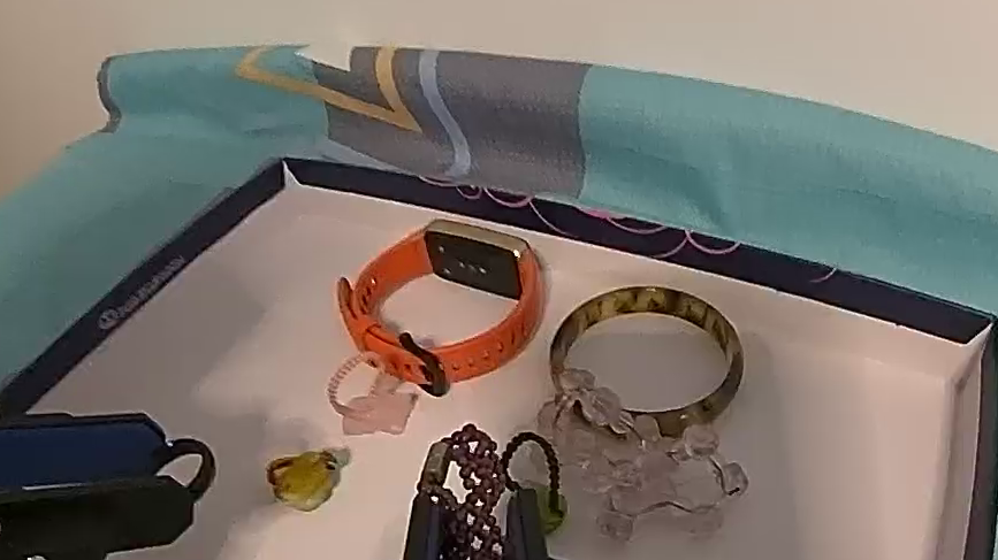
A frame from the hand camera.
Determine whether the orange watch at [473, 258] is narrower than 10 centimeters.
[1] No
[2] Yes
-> [2] Yes
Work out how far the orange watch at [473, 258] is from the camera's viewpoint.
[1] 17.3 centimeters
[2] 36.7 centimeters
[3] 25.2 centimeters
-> [3] 25.2 centimeters
